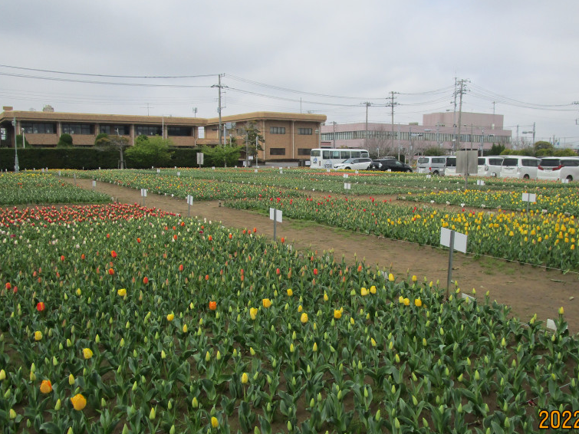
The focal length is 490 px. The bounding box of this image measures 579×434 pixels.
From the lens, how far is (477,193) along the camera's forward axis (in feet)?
60.0

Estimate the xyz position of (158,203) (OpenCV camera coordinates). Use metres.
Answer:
(-4.51, -0.47, 17.32)

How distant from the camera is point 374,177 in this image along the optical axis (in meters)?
29.4

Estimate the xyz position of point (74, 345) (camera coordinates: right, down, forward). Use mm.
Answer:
(-1766, 1056, 4176)

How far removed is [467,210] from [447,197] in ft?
9.70

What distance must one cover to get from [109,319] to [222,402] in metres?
1.91

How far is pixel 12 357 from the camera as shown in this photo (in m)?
4.29

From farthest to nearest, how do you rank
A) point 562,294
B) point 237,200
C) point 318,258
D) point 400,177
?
1. point 400,177
2. point 237,200
3. point 318,258
4. point 562,294

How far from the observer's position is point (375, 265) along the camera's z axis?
303 inches

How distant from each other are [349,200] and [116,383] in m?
13.3

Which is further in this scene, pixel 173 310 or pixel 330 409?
pixel 173 310

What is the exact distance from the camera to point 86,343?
4162 millimetres

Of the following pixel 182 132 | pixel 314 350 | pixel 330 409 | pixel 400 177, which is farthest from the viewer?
pixel 182 132

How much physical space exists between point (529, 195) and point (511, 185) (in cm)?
1384

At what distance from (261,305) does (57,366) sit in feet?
6.42

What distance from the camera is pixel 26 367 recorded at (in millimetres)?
3924

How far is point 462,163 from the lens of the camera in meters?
16.9

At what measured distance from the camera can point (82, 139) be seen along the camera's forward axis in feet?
219

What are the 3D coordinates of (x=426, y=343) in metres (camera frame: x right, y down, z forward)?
(1.16, 1.07, 4.12)

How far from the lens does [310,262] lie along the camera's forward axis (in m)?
6.81

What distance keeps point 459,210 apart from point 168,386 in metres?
12.8

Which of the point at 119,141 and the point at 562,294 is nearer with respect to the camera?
the point at 562,294

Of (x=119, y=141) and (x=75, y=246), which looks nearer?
(x=75, y=246)
